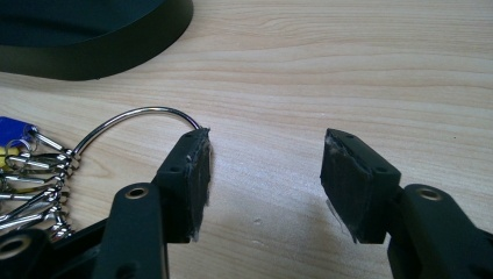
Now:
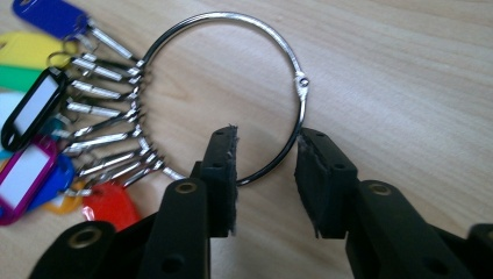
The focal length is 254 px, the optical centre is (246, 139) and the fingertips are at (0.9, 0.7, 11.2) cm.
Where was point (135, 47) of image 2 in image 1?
[70, 143]
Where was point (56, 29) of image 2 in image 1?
[3, 139]
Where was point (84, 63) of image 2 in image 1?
[18, 159]
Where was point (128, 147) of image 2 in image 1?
[43, 227]
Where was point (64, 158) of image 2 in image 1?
out of view
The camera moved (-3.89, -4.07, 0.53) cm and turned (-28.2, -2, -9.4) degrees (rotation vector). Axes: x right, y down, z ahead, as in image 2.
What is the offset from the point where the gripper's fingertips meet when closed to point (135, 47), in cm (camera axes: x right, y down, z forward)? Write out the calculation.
In image 1: (70, 143)
Lens distortion: small
With the camera's turn undone = (70, 143) rotated by (28.2, 2, 9.4) degrees = (70, -24)
Disparity in y = -24 - 47 = -71 px
Pixels from centre = -24 - 139 = -163 px
Depth = (focal length * move down - pixels from centre * move ahead) / disparity = (254 * (-4.07) - (-163) * 0.53) / (-71) = (-1033.78 - (-86.39)) / (-71) = -947.39 / (-71) = 13.3 cm
Right of the camera = (x - centre x) * depth / focal length = (135 - 246) * 13.3 / 254 = -5.8 cm
Down from the camera = (y - centre y) * depth / focal length = (47 - 139) * 13.3 / 254 = -4.8 cm
Offset = (right, down, depth) - fingertips = (-5.8, -4.8, 13.3) - (0.9, 0.7, 11.2) = (-6.7, -5.5, 2.1) cm
Between the fingers? no
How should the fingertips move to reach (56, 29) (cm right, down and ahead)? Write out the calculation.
In image 1: (3, 139)
Lens distortion: small
With the camera's turn undone = (3, 139) rotated by (28.2, 2, 9.4) degrees = (-7, -43)
Disparity in y = -43 - 29 = -72 px
Pixels from centre = -43 - 139 = -182 px
Depth = (focal length * move down - pixels from centre * move ahead) / disparity = (254 * (-4.07) - (-182) * 0.53) / (-72) = (-1033.78 - (-96.46)) / (-72) = -937.32 / (-72) = 13.0 cm
Right of the camera = (x - centre x) * depth / focal length = (56 - 246) * 13.0 / 254 = -9.7 cm
Down from the camera = (y - centre y) * depth / focal length = (29 - 139) * 13.0 / 254 = -5.6 cm
Offset = (right, down, depth) - fingertips = (-9.7, -5.6, 13.0) - (0.9, 0.7, 11.2) = (-10.6, -6.3, 1.8) cm
Between the fingers? no
